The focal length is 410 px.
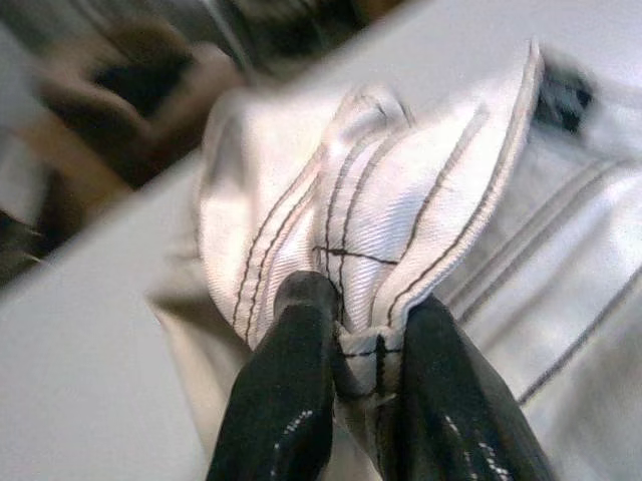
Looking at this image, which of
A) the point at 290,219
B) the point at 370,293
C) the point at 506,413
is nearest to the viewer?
the point at 506,413

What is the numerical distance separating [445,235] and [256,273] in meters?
0.060

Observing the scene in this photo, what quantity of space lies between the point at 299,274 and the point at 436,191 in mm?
35

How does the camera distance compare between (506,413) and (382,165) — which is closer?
(506,413)

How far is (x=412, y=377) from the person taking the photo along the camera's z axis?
0.065 m

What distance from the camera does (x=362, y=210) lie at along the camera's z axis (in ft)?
0.300

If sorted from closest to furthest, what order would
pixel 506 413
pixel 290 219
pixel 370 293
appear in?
pixel 506 413 → pixel 370 293 → pixel 290 219

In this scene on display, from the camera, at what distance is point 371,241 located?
86 millimetres

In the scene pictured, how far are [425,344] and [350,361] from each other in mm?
15

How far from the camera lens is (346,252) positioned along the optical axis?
88 mm

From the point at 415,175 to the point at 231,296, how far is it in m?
0.066

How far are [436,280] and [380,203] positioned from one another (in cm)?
2.2

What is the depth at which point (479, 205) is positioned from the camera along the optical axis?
0.087 m

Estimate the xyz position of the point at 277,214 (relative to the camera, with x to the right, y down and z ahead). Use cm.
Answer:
(-1.4, -0.8, 12.8)

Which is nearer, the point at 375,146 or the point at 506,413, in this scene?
the point at 506,413

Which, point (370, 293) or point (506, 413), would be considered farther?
point (370, 293)

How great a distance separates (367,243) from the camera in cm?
8.6

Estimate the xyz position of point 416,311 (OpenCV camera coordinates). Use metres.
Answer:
(0.016, 0.013, 0.071)

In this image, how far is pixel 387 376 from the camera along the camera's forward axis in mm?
73

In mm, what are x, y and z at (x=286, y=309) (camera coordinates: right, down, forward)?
(-7, 13, 73)

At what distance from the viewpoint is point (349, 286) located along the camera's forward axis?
83 millimetres

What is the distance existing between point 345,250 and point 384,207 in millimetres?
13

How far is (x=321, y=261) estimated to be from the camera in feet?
0.303
